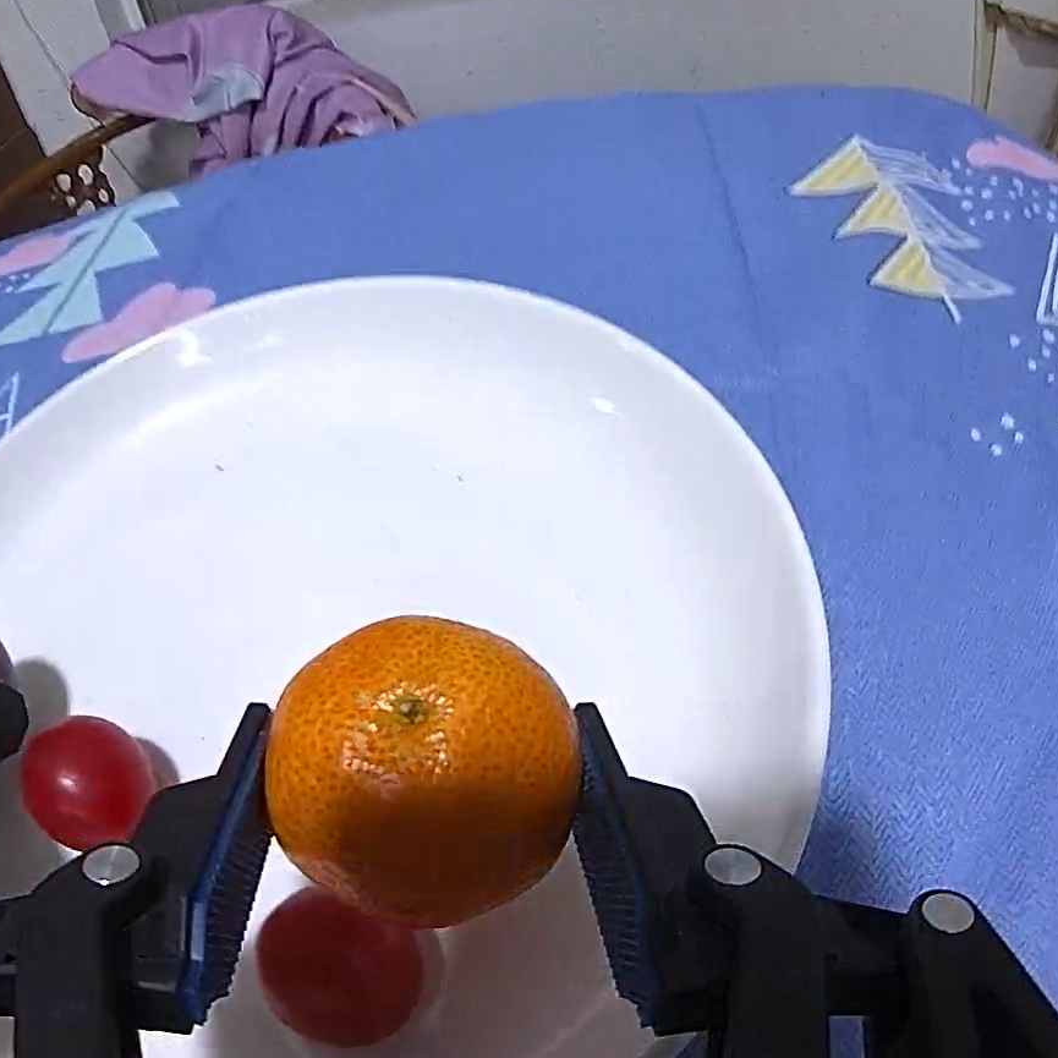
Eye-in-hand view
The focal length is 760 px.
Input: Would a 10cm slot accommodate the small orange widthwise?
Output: yep
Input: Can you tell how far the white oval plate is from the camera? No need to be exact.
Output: 23cm
